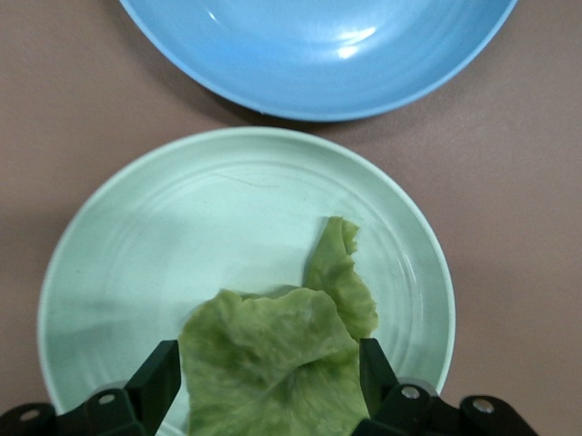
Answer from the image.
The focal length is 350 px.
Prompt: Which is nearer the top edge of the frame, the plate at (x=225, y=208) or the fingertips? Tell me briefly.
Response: The plate at (x=225, y=208) is nearer the top of the frame than the fingertips.

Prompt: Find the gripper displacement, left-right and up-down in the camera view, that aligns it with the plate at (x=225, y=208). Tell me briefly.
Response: Roughly 27 mm to the left and 62 mm up.

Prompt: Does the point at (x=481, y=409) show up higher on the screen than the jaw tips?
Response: No.

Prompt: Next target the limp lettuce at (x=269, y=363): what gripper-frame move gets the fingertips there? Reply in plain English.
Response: 2 mm to the left, 21 mm down and 22 mm forward from the fingertips.

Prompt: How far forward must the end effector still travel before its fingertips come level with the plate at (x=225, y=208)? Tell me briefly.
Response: Something like 40 mm.

